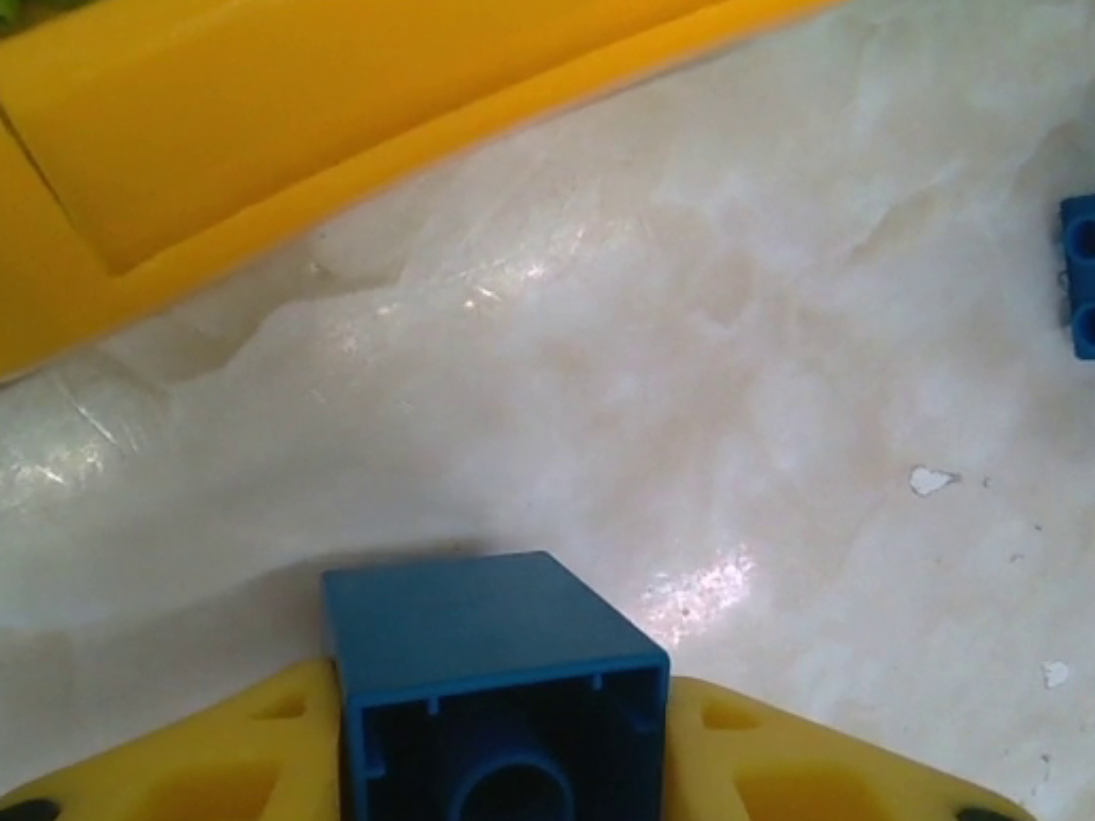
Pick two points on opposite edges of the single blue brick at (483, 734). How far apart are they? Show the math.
Physical size ≈ 3.0 cm
Edge pixels: (341, 734), (664, 734)
Apparent size = 664 - 341 = 323 px
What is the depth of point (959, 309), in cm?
15.3
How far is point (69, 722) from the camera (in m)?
0.109
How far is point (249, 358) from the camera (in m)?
0.113
